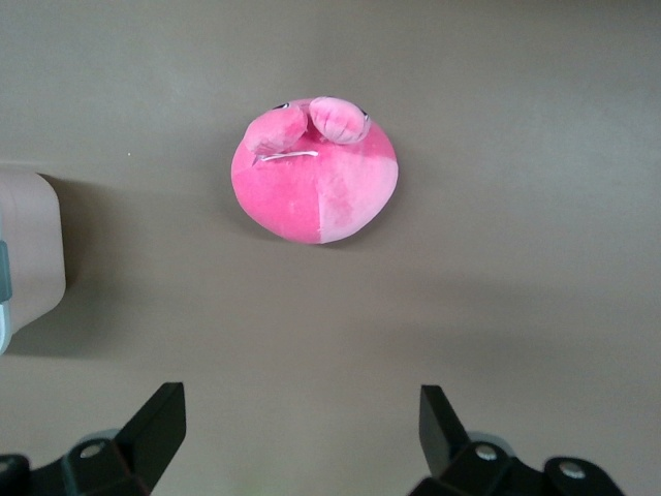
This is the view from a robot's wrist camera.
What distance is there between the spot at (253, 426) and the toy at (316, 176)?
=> about 410 millimetres
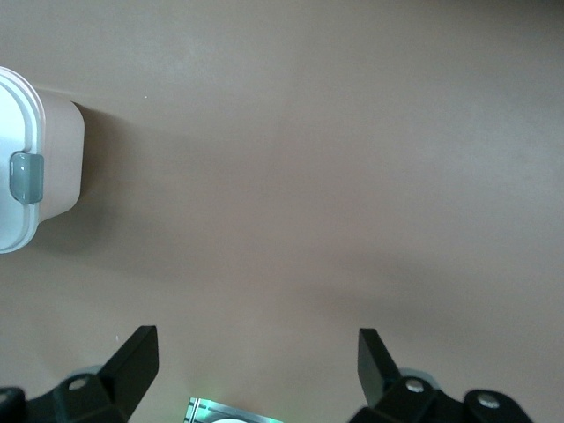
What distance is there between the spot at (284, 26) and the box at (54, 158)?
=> about 391 millimetres
